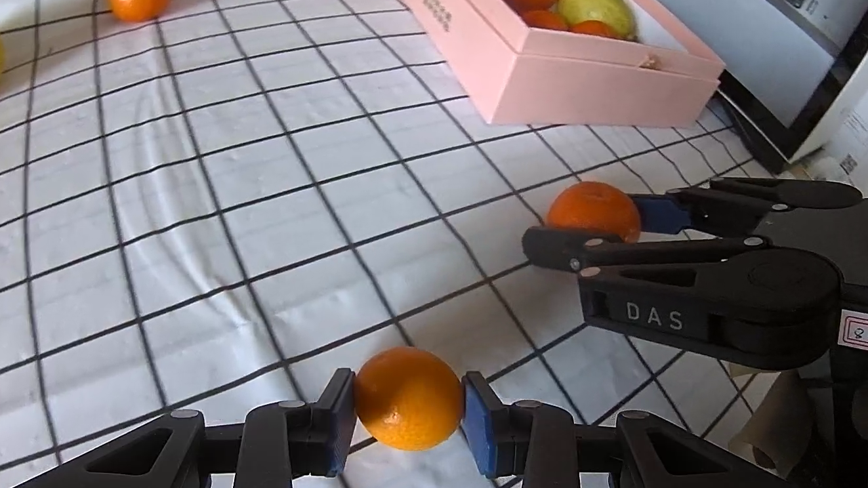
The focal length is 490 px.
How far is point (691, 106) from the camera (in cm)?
31.4
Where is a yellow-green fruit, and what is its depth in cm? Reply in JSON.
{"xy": [587, 1], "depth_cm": 33.1}
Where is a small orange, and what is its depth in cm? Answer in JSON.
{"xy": [409, 401], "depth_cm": 12.7}
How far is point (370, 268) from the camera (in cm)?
20.5
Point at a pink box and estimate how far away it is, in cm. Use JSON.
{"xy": [521, 75], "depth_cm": 24.9}
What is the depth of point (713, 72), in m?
0.29
